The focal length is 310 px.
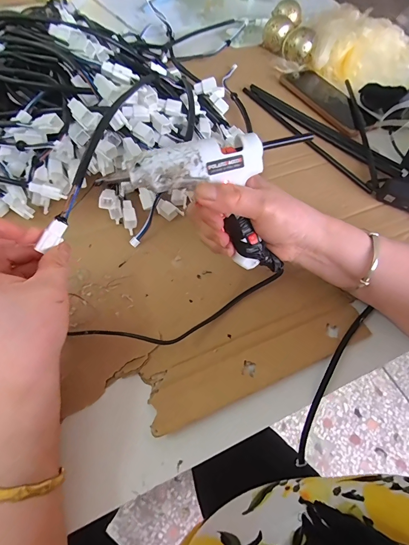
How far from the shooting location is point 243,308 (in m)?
0.307

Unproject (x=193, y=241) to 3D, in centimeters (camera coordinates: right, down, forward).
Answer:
(-1.2, -3.4, 34.0)

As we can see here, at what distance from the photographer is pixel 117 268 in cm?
32.4

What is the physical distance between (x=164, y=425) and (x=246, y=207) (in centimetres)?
18.1

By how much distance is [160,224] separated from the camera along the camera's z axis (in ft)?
1.173

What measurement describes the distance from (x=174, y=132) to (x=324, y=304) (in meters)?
0.256

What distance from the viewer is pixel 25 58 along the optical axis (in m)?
0.350

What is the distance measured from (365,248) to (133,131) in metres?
0.266

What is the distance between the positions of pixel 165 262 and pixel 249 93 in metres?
0.351

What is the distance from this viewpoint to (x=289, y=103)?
500 millimetres

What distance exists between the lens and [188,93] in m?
0.411

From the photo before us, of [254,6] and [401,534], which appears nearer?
[401,534]

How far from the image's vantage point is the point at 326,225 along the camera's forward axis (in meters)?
0.264

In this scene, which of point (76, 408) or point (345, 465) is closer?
point (76, 408)

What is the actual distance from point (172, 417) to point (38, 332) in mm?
122

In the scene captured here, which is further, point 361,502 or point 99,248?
point 99,248

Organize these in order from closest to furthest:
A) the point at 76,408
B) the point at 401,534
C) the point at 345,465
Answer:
1. the point at 401,534
2. the point at 76,408
3. the point at 345,465

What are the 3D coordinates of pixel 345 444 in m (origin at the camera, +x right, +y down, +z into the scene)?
(0.432, 0.530, 0.974)

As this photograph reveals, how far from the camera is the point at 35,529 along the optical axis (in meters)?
0.184

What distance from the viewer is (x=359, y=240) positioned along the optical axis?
10.64 inches

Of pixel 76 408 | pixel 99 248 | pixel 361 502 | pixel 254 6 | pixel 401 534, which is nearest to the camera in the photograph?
pixel 401 534

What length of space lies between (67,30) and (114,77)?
95 millimetres

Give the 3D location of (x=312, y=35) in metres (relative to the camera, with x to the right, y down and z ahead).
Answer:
(0.191, -0.420, 0.549)
